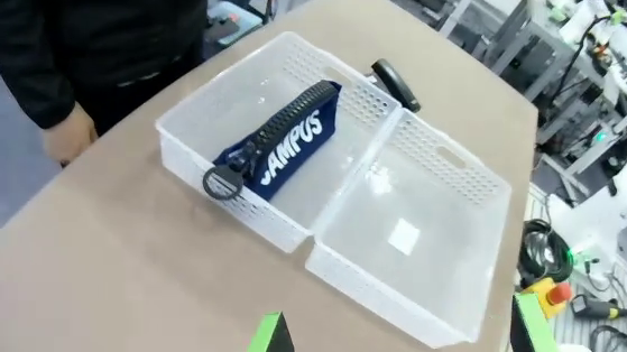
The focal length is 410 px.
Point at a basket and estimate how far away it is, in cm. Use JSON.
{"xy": [409, 238], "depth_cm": 56.1}
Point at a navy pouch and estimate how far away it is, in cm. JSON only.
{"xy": [260, 164], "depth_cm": 43.5}
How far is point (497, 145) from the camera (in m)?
0.798
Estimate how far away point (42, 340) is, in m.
0.292
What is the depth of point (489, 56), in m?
2.638
